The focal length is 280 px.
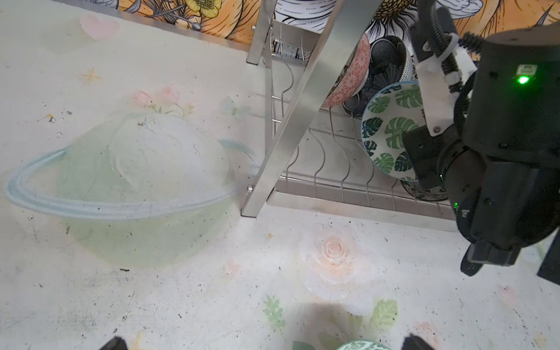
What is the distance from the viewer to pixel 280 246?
34.2cm

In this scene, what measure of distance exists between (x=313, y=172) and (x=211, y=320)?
0.653 feet

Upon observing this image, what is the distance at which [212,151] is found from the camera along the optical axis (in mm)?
377

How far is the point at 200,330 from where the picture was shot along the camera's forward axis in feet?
0.884

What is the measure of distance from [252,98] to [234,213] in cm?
18.7

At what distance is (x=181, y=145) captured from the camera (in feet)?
1.199

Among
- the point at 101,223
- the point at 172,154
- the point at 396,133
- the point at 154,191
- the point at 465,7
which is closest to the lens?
the point at 101,223

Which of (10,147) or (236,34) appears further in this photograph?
(236,34)

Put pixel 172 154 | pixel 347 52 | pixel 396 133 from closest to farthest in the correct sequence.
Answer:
1. pixel 347 52
2. pixel 172 154
3. pixel 396 133

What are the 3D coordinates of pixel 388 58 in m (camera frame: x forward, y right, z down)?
(0.453, 0.165, -0.166)

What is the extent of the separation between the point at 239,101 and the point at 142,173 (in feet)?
0.593

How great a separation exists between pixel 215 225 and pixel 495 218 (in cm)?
26.1

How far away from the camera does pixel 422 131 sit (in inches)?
11.14

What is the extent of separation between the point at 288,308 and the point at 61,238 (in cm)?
24.5

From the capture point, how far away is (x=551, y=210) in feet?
0.595

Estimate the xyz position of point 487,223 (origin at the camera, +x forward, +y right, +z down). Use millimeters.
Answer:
(195, 139, 32)

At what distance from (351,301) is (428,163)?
173 millimetres

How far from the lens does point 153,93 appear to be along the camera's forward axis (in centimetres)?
39.2

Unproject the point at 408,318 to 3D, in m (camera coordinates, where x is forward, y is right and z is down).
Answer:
(0.352, 0.161, 0.171)

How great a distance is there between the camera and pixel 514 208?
181 mm

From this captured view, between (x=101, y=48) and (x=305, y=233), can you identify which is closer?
(x=305, y=233)

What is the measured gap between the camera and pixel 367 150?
40.0cm

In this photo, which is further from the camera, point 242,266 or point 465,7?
point 465,7
